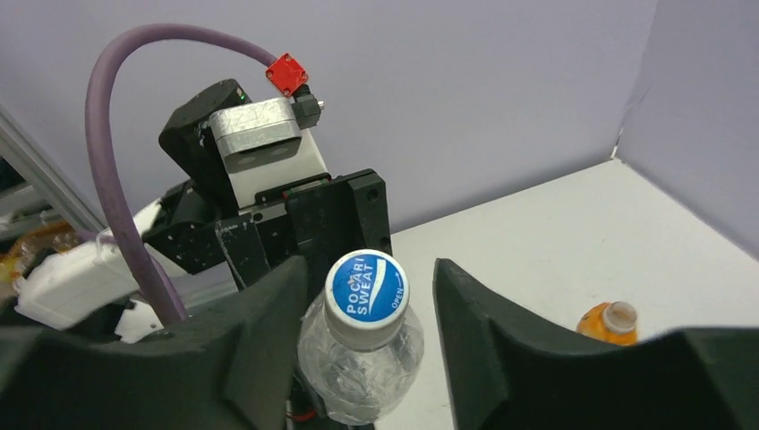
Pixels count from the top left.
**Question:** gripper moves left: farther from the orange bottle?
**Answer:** yes

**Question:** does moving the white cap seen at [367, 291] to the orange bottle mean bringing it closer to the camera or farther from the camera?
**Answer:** farther

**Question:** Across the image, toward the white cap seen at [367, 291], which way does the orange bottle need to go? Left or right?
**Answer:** left

